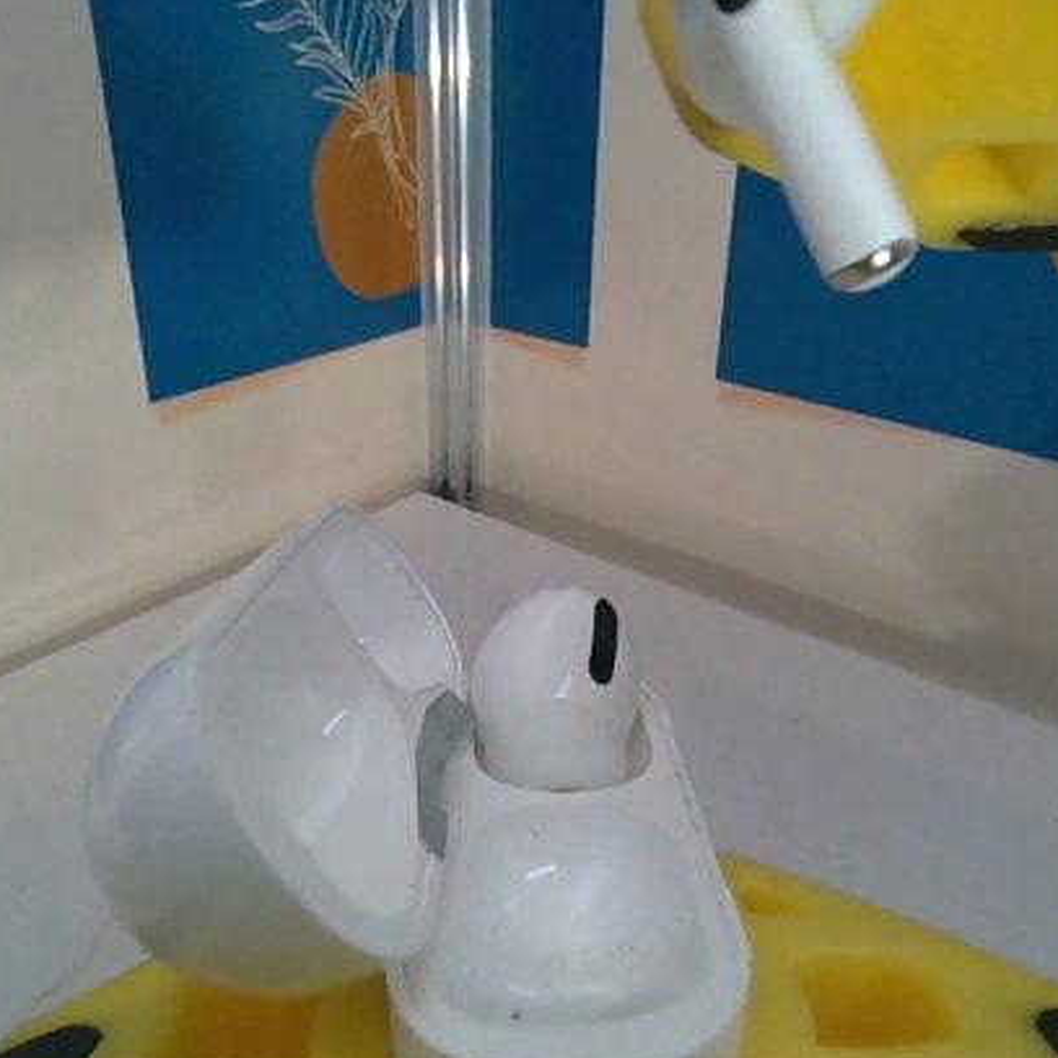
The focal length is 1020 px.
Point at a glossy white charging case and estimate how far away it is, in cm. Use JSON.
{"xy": [564, 950], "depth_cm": 5.6}
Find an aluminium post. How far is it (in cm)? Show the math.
Position in the image: (460, 198)
Edges: (418, 208), (491, 208)
Size in the image = 491 - 418 = 73 px
Real size ≈ 5.6 cm
Depth = focal length × real size / size in the image = 1020 × 5.6 / 73 = 78.2 cm
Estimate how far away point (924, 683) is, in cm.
61.2
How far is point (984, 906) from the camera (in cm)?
45.4
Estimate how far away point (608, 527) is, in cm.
83.3
